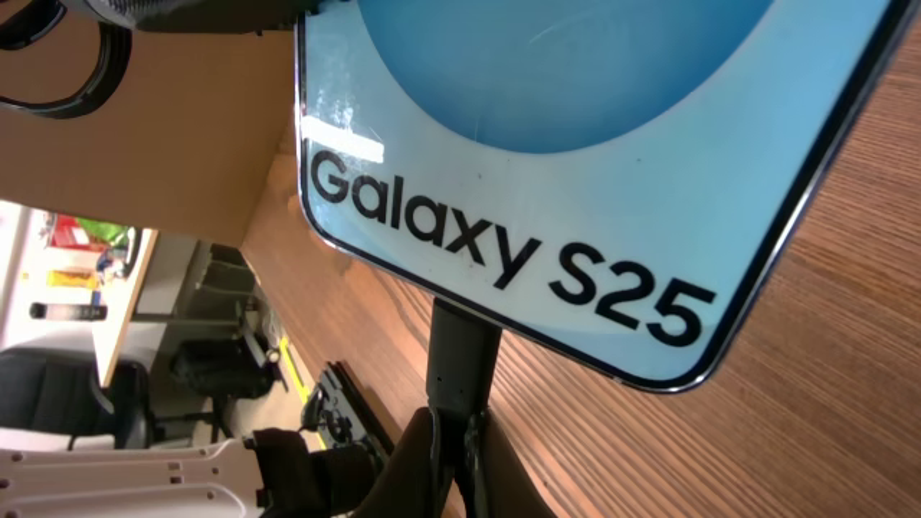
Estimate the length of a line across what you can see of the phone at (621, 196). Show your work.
Physical span ≈ 6.9 cm
Edges: (300, 196), (812, 196)
Apparent span = 812 - 300 = 512 px
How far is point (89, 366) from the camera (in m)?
2.10
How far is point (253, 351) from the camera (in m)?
2.33
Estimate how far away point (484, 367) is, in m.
0.08
